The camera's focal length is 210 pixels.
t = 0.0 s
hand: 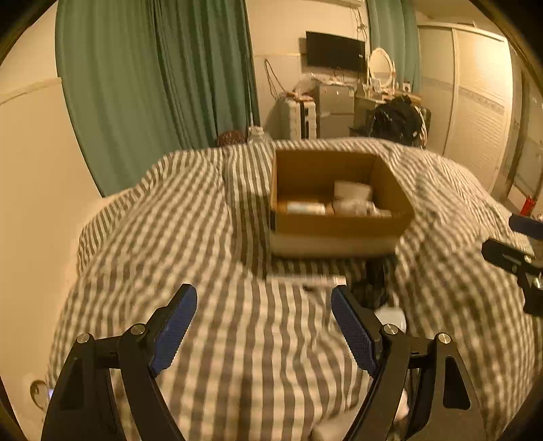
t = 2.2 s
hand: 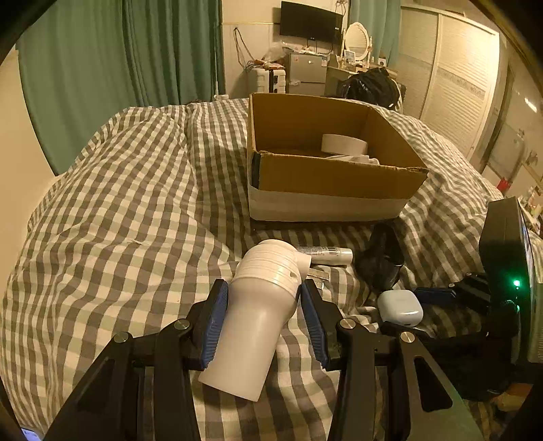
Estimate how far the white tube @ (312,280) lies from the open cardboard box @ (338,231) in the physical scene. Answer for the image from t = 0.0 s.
7.8 cm.
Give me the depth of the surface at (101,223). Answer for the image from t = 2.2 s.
14.7 cm.
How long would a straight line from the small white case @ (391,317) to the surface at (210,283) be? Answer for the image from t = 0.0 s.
23.5 cm.
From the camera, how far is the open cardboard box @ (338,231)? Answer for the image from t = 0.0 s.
27.3 cm.
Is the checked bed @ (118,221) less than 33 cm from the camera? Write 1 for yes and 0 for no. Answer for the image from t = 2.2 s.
1
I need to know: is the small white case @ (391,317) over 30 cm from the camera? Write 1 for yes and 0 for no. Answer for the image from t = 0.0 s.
0
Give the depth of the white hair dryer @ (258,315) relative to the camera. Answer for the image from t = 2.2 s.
9.6 cm.
